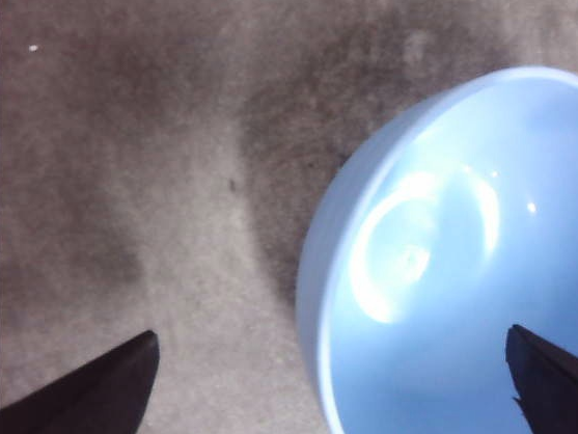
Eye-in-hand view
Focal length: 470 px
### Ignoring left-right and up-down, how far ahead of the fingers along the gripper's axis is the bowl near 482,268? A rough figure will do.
Approx. 0.08 metres.

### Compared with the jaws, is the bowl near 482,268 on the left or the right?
Right, judging by the image.

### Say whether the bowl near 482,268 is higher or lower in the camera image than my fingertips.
In the camera image, the bowl near 482,268 appears higher than the fingertips.

